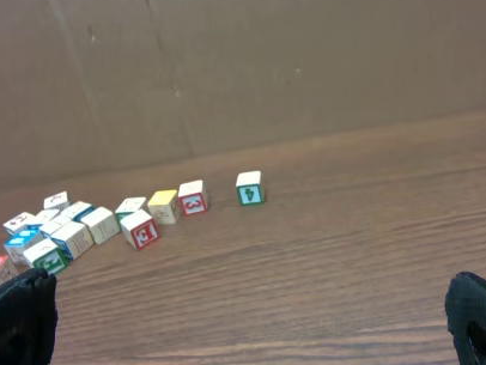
The physical width of the butterfly cube at [138, 223] comes out to 1.3 inches.
